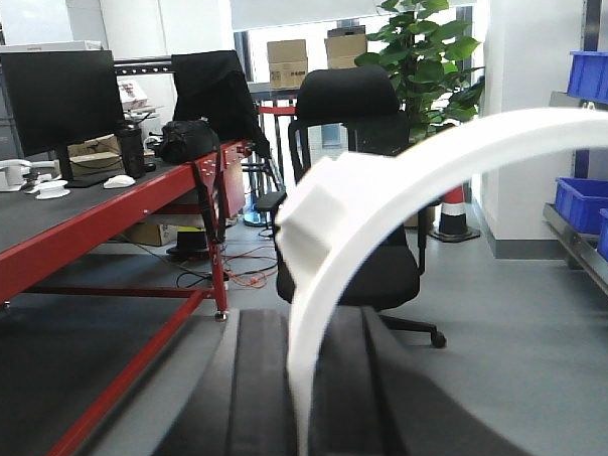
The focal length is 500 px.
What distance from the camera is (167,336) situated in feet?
6.57

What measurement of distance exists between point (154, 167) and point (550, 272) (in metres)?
1.88

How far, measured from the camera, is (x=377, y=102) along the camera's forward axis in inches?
74.36

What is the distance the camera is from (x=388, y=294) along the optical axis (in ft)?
5.21

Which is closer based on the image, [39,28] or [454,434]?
[454,434]

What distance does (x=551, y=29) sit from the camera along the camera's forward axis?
7.236 ft

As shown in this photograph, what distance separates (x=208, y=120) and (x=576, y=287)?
1.85m

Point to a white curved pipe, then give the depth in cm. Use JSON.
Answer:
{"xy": [411, 165], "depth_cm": 7.9}

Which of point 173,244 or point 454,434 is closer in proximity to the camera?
point 454,434

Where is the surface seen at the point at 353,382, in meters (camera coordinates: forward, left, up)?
(0.084, -0.008, -0.025)

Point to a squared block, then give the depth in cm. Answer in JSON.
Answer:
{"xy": [315, 210], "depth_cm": 8.8}

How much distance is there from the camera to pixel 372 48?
10.742 feet

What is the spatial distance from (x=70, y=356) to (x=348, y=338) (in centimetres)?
231.8

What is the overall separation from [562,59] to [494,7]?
44.7 centimetres

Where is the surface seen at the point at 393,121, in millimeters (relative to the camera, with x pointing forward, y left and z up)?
(1897, -340, 408)

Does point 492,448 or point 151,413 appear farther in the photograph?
point 151,413

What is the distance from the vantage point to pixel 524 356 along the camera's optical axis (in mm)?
1842

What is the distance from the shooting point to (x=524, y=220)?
250.8cm

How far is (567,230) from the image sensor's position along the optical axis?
205.5cm
